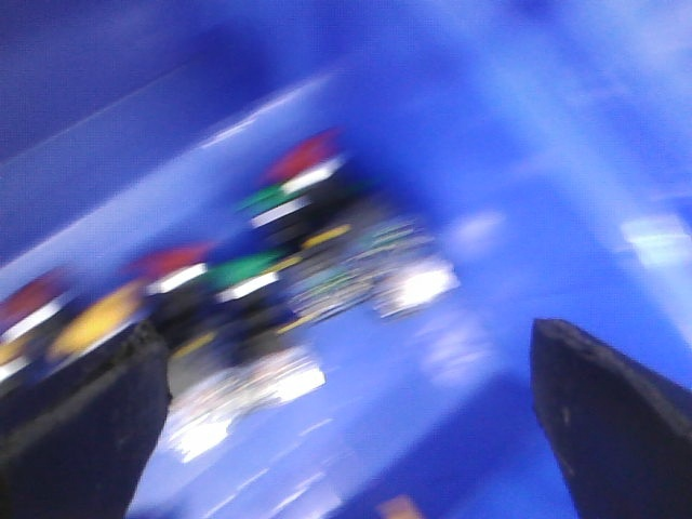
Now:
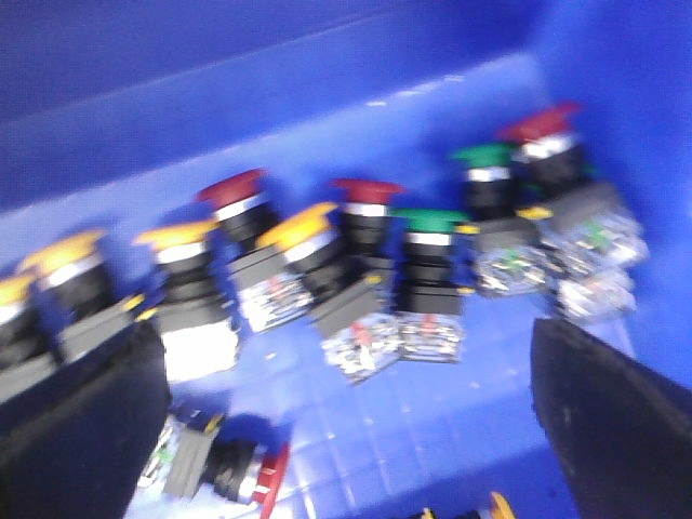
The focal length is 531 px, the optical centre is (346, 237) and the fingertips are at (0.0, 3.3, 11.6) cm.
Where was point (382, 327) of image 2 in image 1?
[227, 383]
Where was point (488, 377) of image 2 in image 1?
[362, 384]
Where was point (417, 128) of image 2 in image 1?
[211, 183]
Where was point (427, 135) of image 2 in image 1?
[221, 188]
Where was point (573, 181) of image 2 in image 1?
[346, 199]
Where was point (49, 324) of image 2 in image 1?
out of view
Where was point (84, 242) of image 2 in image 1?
out of view
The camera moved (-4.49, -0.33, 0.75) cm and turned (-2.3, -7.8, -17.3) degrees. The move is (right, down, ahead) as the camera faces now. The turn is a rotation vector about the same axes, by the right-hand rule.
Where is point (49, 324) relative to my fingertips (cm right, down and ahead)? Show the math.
In image 1: out of view, so can't triangulate
Depth ≈ 26.6 cm
Right of the camera ≈ -14.7 cm
Down from the camera ≈ 4.3 cm
Offset = (right, down, depth) - fingertips = (-14.7, 4.3, 26.6) - (0.0, 3.3, 11.6) = (-14.7, 1.0, 15.0) cm
Would closing now pinch that exact spot? no
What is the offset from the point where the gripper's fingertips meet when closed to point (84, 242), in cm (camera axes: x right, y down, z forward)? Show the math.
In image 1: out of view, so can't triangulate
Depth ≈ 25.5 cm
Right of the camera ≈ -12.4 cm
Down from the camera ≈ 0.2 cm
Offset = (right, down, depth) - fingertips = (-12.4, 0.2, 25.5) - (0.0, 3.3, 11.6) = (-12.4, -3.1, 13.9) cm
Would closing now pinch that exact spot? no
